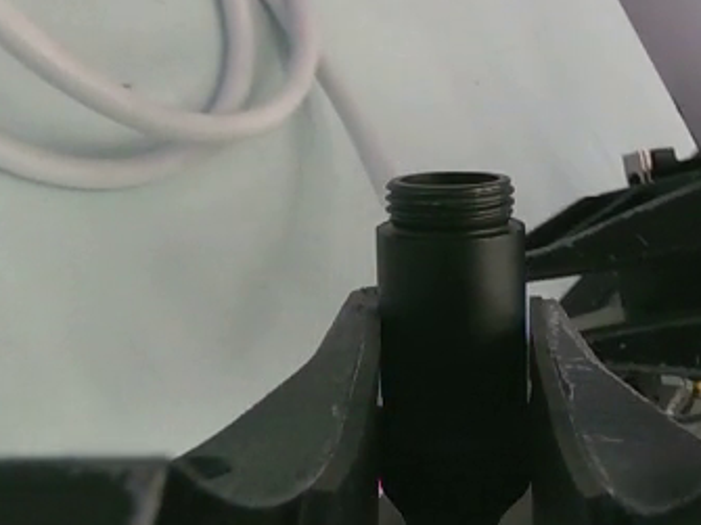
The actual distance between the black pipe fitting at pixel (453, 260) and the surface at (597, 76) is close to 63.1 centimetres.
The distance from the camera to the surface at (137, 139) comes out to 41.3 centimetres.
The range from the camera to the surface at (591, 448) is 8.4 centimetres.
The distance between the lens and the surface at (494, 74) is 60.4 centimetres.
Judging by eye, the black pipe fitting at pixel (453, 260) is 12.4 centimetres from the camera.
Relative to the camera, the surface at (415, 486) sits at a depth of 12.9 centimetres.
